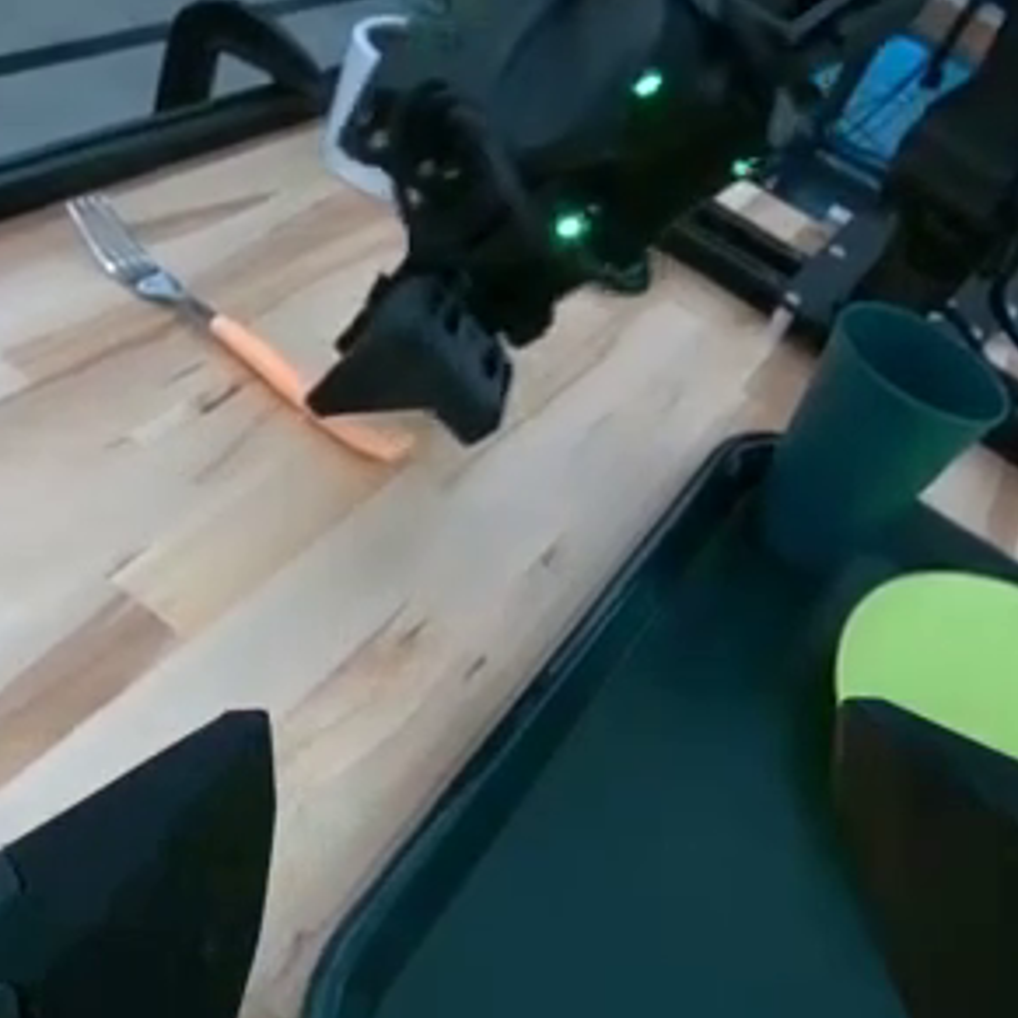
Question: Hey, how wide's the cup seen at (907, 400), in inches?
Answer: 2.6 inches

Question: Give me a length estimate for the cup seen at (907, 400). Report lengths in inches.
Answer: 4.7 inches

